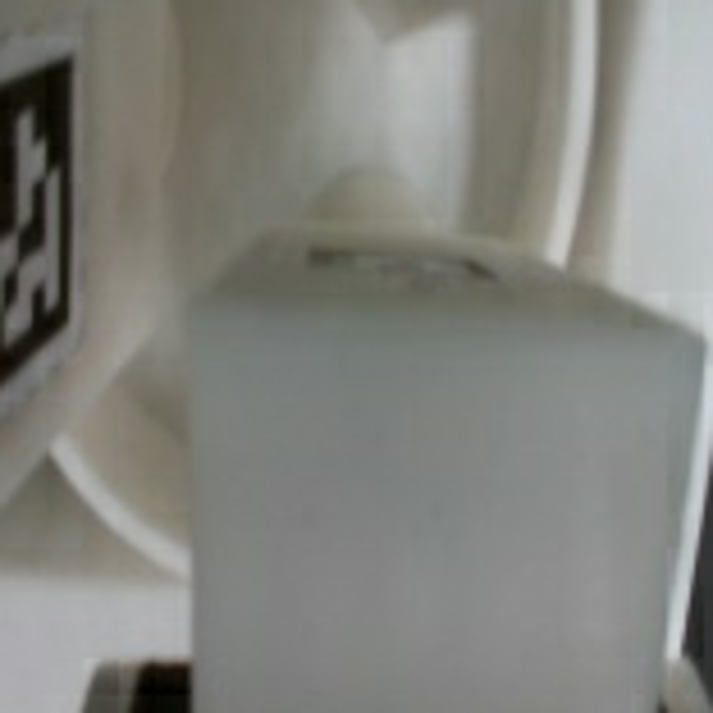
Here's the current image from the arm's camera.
### What depth would a depth sensor at the camera report for the surface at column 532, row 43? No need to be exact.
121 millimetres

### Guess how far the surface at column 610, row 116 is from the lens. No need to be exact.
112 millimetres

### Let me know the depth of the surface at column 25, row 637. No need to be exact.
132 millimetres

### What distance is the surface at column 550, row 212 from the camera at? No need to be exact.
117 millimetres

